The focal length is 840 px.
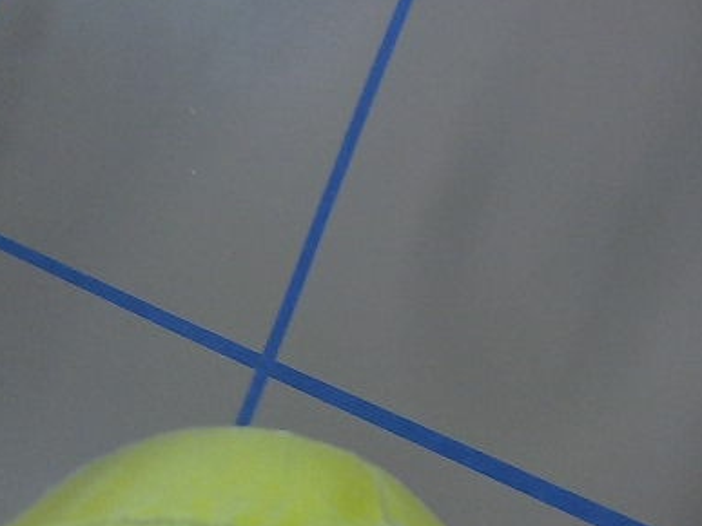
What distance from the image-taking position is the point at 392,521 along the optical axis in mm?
112

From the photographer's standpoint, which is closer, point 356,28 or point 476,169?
point 476,169

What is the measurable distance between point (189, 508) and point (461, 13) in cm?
43.9

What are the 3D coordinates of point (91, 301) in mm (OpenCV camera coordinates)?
(-175, 27, 576)

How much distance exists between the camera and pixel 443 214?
46.3cm

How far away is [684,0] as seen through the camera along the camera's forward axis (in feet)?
1.411

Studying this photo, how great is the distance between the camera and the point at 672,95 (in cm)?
41.9

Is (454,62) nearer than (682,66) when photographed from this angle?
No

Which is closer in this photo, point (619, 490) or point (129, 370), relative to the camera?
point (619, 490)

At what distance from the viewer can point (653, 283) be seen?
396mm

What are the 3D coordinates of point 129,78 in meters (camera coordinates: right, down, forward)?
(-0.158, -0.132, 0.618)

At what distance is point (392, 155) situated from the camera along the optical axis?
49.0cm

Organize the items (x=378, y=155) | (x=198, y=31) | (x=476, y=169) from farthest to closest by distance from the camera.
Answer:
(x=198, y=31), (x=378, y=155), (x=476, y=169)

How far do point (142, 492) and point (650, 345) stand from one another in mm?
329

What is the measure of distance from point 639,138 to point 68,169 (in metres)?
0.406

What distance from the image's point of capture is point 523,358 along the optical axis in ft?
1.366

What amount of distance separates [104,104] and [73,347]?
0.179 meters

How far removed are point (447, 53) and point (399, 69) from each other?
0.030 metres

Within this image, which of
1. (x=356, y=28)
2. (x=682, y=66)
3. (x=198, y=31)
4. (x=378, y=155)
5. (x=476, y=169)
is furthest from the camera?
(x=198, y=31)

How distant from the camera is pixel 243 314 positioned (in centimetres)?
50.8

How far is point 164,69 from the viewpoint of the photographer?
1.977 ft

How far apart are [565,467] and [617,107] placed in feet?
0.610

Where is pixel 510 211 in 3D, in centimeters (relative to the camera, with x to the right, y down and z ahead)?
(8.5, -2.7, 44.3)
